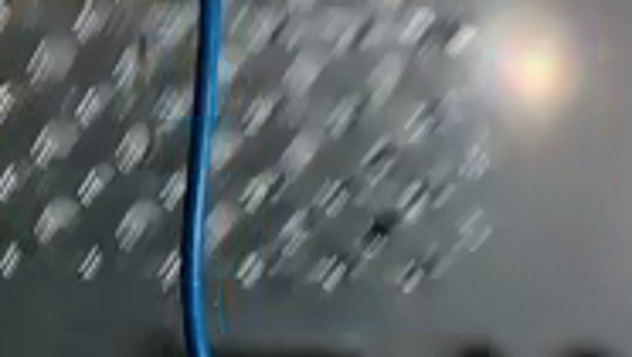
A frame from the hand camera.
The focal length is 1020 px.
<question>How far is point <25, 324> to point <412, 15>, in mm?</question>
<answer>About 122 mm apart.</answer>
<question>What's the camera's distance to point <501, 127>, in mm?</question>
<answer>257 mm or so.</answer>
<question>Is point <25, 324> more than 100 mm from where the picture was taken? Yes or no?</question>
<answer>yes</answer>
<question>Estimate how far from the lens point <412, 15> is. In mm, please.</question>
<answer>Approximately 249 mm.</answer>
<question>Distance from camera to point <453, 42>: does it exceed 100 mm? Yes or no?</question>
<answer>yes</answer>
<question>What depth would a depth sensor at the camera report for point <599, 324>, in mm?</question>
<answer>The camera is 270 mm from point <599, 324>.</answer>
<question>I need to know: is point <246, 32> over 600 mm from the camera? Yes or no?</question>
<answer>no</answer>
